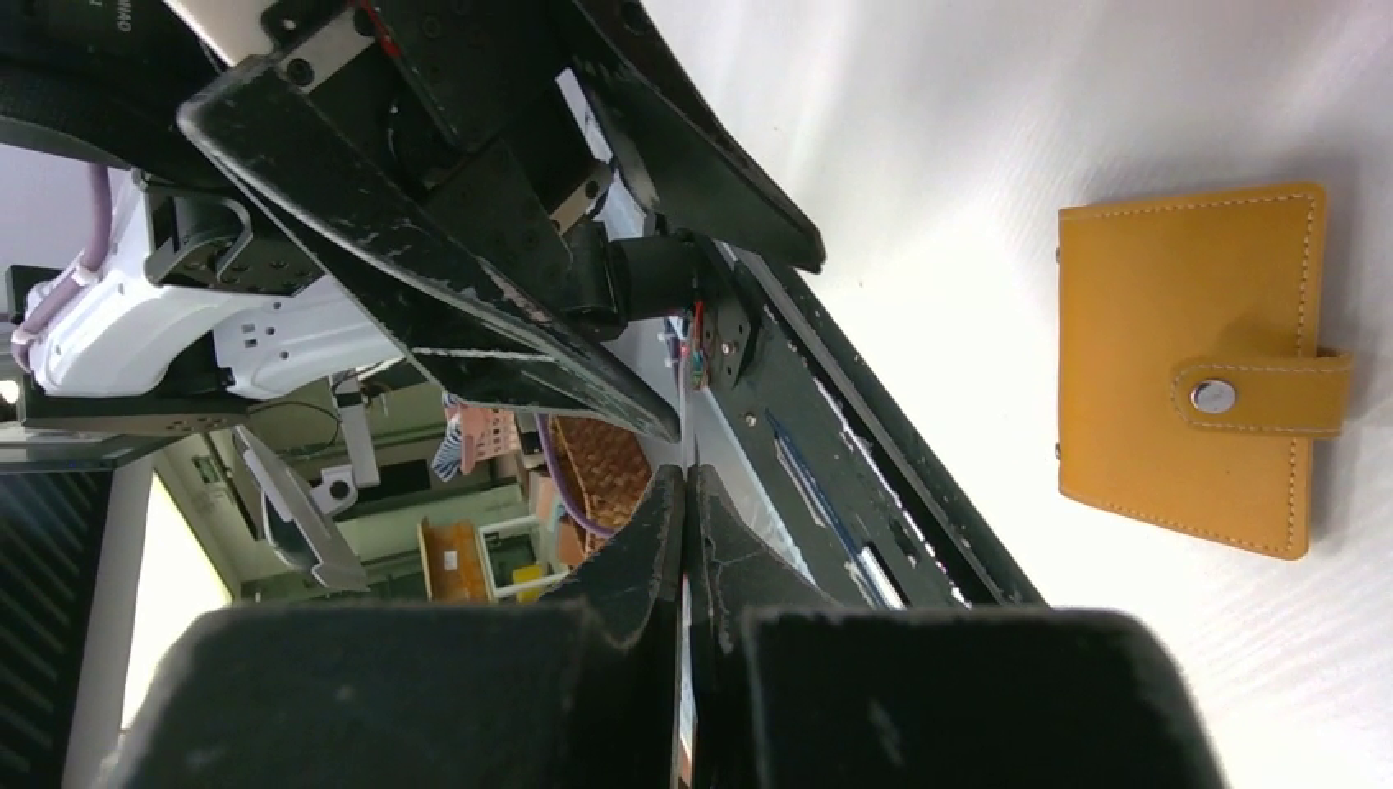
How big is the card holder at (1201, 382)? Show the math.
Real size ≈ 10.2 cm
Edges: (1203, 537), (1206, 194)
Size in the image = √((1206 − 1203)² + (537 − 194)²) = 343 px
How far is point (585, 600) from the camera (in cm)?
7.7
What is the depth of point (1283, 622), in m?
0.210
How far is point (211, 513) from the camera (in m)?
4.835
